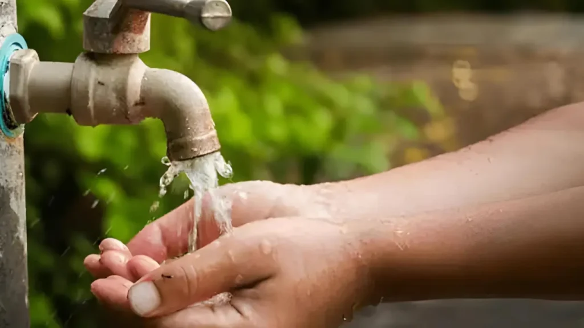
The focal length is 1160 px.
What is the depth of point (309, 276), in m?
0.55
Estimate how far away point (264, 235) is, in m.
0.55
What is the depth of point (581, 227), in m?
0.55
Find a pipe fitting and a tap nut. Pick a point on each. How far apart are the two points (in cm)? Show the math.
Pipe fitting: pixel (115, 97), depth ≈ 52.3 cm
Tap nut: pixel (21, 84), depth ≈ 52.0 cm
Gap across the image ≈ 4.2 cm
Depth gap = 52.3 - 52.0 = 0.3 cm
Distance = √(gap across the image² + depth gap²) = √(4.2² + 0.3²) = 4.2 cm
